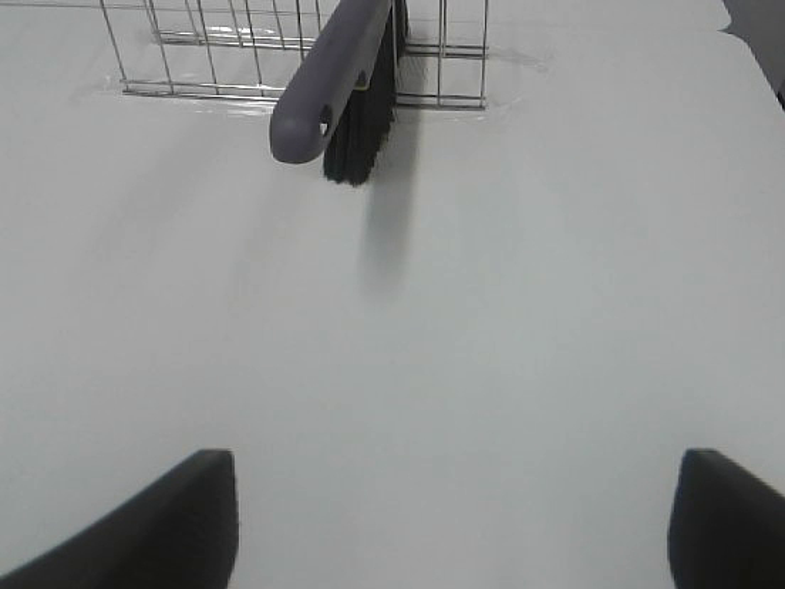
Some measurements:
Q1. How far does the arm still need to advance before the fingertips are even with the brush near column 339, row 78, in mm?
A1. About 307 millimetres along the axis.

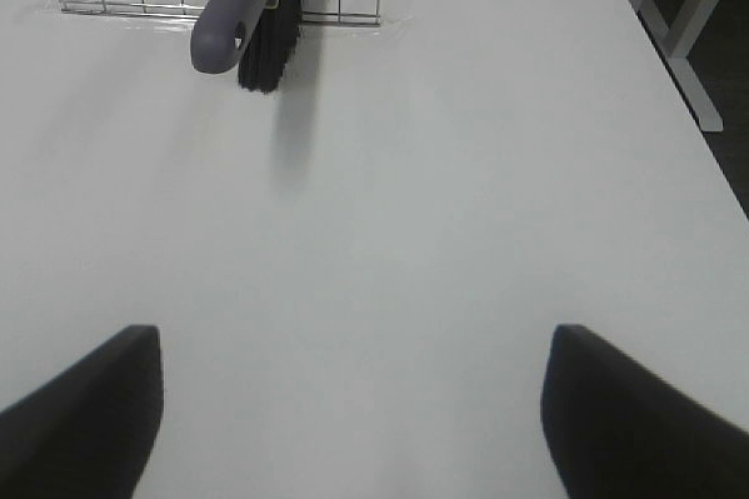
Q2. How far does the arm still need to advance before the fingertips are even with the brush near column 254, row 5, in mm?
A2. About 307 millimetres along the axis.

